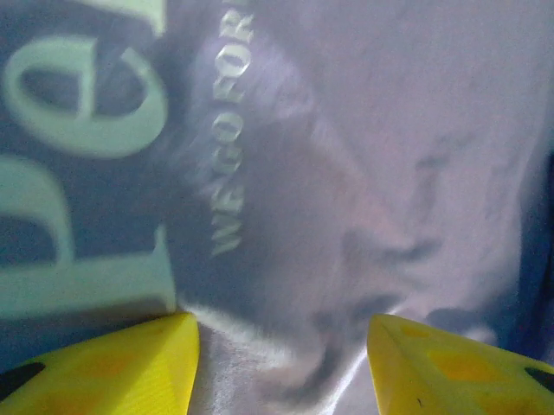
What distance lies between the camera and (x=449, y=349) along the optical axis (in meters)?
0.070

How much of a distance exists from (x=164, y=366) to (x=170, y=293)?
21mm

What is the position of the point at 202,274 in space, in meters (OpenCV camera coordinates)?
(-0.021, 0.019, 0.092)

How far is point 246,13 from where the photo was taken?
99 millimetres

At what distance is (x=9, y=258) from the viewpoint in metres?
0.069

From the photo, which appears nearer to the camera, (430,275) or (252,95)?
(252,95)

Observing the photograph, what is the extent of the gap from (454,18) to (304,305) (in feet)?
0.526

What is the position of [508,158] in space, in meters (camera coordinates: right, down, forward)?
(0.146, -0.031, 0.211)

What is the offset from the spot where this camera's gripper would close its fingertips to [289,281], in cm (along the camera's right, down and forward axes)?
(0.3, -1.0, 1.6)

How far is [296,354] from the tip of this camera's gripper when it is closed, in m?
0.021

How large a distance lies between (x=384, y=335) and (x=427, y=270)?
0.092 meters

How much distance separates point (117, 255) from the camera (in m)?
0.081

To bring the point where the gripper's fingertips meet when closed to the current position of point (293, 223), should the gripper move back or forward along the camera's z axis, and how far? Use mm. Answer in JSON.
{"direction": "forward", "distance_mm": 18}

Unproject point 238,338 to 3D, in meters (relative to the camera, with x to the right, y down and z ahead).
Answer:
(-0.011, 0.038, 0.097)

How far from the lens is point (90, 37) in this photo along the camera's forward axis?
0.076m

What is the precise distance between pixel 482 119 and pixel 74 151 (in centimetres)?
20.0

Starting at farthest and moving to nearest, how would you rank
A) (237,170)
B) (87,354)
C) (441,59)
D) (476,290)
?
(476,290), (441,59), (237,170), (87,354)

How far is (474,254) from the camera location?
189 millimetres

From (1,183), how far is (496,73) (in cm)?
23.7

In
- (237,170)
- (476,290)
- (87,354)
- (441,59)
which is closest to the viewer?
(87,354)

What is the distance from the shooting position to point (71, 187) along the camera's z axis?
75 mm

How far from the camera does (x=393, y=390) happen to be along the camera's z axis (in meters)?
0.075

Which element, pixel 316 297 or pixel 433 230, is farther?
pixel 433 230

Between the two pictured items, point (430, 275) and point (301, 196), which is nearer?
point (301, 196)

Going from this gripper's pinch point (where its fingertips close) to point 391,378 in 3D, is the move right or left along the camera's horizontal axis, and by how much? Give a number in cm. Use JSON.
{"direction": "right", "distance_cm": 2.5}

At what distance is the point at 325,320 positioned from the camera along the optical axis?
0.383 feet

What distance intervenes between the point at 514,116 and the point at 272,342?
8.43 inches
